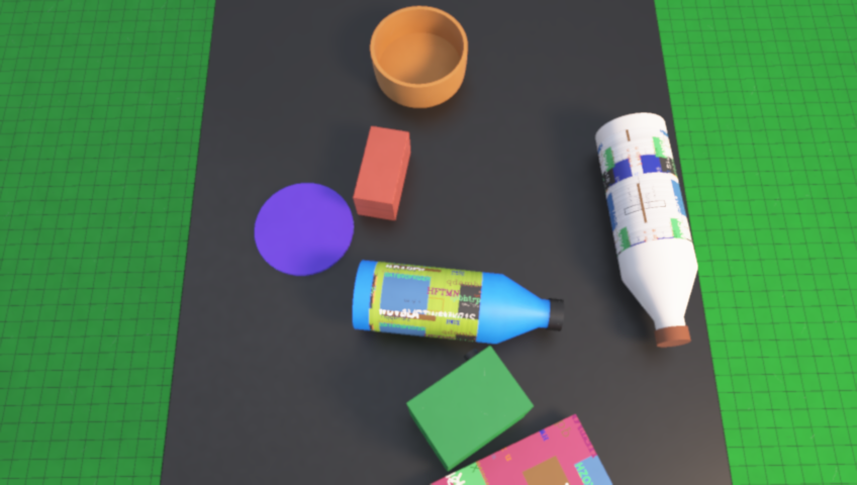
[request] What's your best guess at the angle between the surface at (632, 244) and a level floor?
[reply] 52°
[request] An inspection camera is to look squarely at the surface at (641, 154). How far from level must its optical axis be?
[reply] 81°
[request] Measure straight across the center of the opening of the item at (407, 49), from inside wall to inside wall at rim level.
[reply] 4 inches
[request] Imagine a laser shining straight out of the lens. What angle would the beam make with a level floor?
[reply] 69°
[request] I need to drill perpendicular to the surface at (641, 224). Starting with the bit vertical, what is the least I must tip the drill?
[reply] 31°
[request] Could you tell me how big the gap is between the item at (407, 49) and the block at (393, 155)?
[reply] 2 inches
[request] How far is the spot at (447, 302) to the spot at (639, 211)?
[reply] 8 inches
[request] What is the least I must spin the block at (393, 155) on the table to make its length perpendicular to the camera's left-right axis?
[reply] 13°
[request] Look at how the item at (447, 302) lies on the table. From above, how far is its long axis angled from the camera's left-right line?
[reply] 6°
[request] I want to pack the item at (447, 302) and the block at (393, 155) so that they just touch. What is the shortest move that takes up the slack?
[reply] 2 inches
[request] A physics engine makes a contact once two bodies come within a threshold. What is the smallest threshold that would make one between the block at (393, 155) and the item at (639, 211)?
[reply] 8 inches
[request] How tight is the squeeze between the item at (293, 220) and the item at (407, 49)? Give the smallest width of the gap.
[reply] 5 inches
